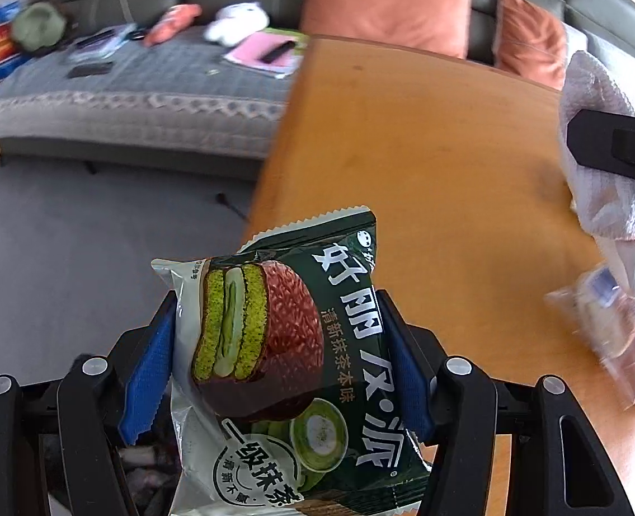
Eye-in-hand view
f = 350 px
Which one is deeper in the image, the green snack packet at (277,367) or the table at (417,155)? table
Which one is deeper in the image, the spot at (0,182) or the spot at (367,174)? spot at (0,182)
Which one is deeper in the image, the spot at (501,147) or the spot at (306,263)? spot at (501,147)
Which one is deeper in the image, the spot at (118,13) or the spot at (62,111)? spot at (118,13)
Find the distance between the spot at (412,309) and the camera. Give it in centimeters. 21.9
How far is the spot at (412,309) away from the table at (417,155), in centimeters? 14.9
Tell me the distance between the spot at (118,13) and the green snack packet at (277,367). Give it in centimeters. 149.4
